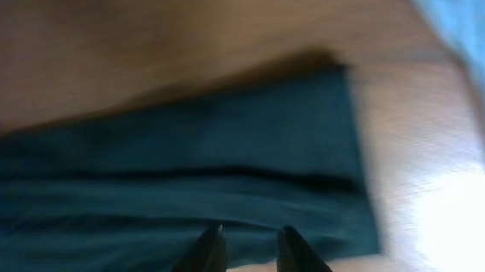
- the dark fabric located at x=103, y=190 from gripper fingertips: 6.6 in
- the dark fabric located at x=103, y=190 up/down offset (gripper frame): 2.3 in down
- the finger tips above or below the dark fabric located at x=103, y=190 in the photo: below
